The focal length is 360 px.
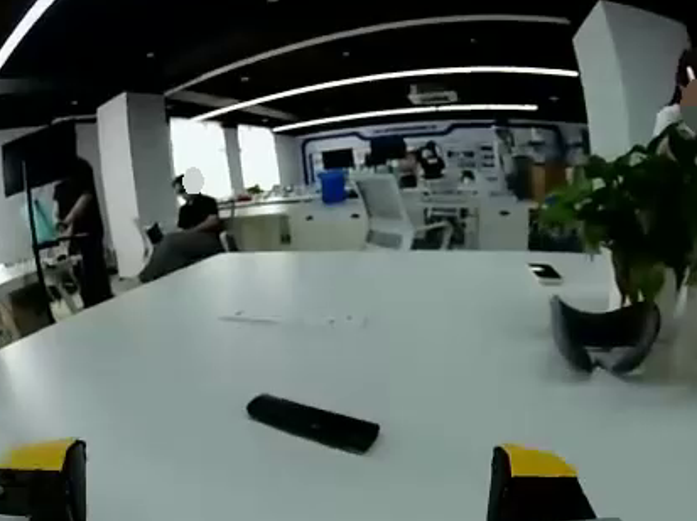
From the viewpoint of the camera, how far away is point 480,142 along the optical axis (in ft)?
17.255

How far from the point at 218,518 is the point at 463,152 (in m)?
5.831

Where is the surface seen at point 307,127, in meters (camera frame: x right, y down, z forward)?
(-0.613, -2.226, 5.620)

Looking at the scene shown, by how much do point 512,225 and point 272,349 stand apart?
244.0cm

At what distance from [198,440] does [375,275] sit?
0.632m

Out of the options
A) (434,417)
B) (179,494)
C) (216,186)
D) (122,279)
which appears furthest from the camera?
(216,186)

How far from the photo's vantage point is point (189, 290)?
2.853 ft

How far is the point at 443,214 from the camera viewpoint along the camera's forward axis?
2.924m

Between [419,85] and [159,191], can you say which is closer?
[159,191]

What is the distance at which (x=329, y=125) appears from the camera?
5.711 m

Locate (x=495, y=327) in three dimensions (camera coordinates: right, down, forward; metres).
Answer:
(0.244, 0.106, 0.543)

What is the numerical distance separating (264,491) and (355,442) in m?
0.098

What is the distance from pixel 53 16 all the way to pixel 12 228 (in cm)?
250.2

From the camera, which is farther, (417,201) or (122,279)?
(122,279)

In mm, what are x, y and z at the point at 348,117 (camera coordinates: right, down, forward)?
(66, -2372, 5579)

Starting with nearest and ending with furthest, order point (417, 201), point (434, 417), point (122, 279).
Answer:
1. point (434, 417)
2. point (417, 201)
3. point (122, 279)

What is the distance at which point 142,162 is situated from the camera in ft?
11.854

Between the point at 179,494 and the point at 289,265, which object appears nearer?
the point at 179,494

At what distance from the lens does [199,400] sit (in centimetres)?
39.0

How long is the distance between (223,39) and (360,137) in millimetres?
3129

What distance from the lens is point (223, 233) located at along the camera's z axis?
290.5 centimetres

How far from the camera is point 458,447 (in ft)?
0.975

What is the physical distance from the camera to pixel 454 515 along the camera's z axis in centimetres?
21.9
